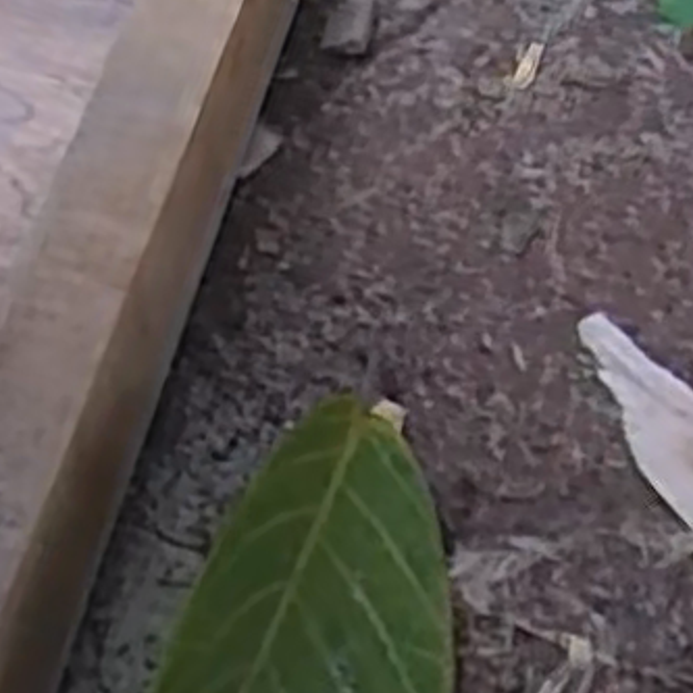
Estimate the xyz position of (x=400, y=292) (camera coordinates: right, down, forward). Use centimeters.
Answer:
(2.0, -2.0, 49.5)

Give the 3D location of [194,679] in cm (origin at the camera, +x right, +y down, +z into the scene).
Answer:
(-4.1, 9.0, 37.3)

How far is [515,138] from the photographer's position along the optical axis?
52.4cm

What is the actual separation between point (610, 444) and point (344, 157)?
158 millimetres

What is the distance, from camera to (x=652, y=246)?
49.6 cm

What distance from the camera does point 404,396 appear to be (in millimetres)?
476

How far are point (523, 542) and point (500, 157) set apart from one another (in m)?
0.161

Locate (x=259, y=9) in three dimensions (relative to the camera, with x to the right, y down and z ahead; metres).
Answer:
(-0.032, -0.125, 0.488)

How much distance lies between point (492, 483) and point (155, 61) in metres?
0.186

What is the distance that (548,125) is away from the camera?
1.724 ft

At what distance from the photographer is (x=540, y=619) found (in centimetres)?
43.1

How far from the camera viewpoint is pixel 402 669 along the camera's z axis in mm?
421

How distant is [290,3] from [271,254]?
109 mm

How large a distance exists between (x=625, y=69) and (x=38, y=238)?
0.832 feet

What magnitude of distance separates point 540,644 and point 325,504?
81mm

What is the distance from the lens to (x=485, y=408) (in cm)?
47.0

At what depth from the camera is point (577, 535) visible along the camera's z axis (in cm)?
44.1

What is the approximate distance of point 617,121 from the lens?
52.4cm
